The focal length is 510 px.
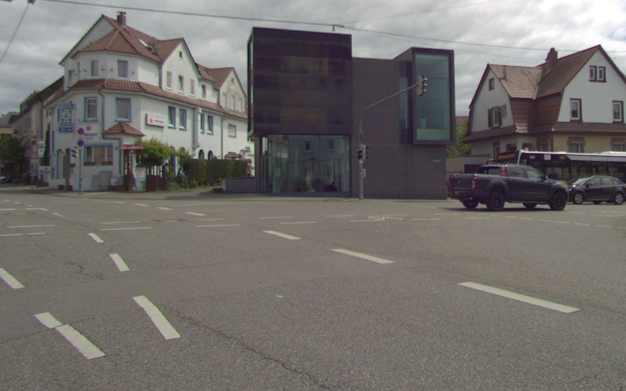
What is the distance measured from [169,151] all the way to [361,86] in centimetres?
1716

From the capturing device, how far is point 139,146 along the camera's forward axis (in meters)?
39.5

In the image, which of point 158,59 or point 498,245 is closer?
point 498,245

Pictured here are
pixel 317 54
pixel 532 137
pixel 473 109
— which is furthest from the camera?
pixel 473 109

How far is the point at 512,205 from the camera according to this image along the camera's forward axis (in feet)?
63.8

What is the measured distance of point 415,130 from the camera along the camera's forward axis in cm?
3238

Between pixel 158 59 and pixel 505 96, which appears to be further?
pixel 158 59

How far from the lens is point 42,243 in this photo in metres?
10.3

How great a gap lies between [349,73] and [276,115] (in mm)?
5217

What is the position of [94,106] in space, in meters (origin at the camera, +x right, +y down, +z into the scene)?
(-15.90, -6.44, 38.76)

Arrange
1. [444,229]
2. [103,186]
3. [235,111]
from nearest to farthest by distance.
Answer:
[444,229]
[103,186]
[235,111]

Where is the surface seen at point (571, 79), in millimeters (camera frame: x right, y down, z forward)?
(18510, -8001, 34516)

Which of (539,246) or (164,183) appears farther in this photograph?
(164,183)

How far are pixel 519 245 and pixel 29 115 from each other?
7561 cm

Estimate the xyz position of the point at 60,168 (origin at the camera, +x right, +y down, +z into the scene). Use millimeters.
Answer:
(-20670, -2277, 44078)

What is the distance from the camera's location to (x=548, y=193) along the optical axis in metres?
20.2

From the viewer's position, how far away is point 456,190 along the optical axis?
734 inches

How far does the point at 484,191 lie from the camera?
63.1 feet

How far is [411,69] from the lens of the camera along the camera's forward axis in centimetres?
3232

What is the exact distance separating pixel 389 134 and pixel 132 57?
21.0 m

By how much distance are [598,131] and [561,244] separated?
2933 centimetres

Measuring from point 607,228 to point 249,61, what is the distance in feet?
81.4

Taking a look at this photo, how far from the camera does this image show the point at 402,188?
3271 centimetres
